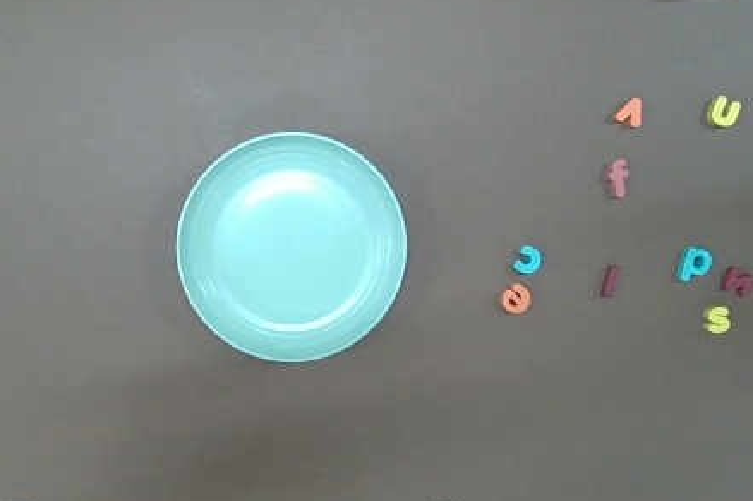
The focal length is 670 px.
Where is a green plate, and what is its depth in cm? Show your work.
Location: (290, 227)
Endpoints: (291, 132), (291, 361)
Size in the image = 361 - 132 = 229 px
Actual size ≈ 19.7 cm
Distance = focal length * actual size / size in the image = 670 * 19.7 / 229 = 57.6 cm
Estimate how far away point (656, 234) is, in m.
0.60
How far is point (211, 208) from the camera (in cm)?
57.7
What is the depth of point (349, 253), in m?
0.59
